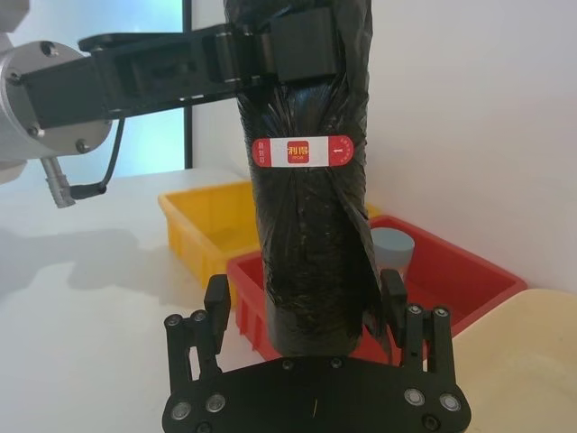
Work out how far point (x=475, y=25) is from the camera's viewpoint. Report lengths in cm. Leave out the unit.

33.8

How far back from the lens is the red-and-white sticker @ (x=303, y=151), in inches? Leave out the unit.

4.5

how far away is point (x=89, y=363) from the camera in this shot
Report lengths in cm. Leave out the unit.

30.3

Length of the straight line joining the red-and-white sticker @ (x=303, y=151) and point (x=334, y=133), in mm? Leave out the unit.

12

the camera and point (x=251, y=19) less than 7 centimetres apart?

no

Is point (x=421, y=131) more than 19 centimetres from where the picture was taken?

yes

